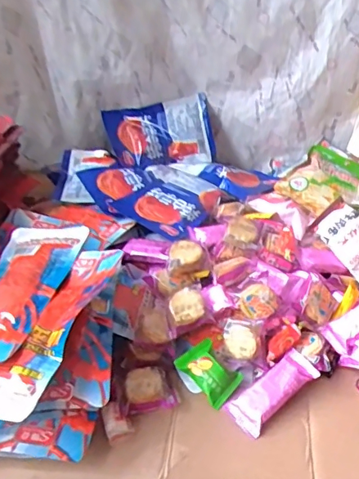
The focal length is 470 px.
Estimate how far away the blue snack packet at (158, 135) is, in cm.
78.3
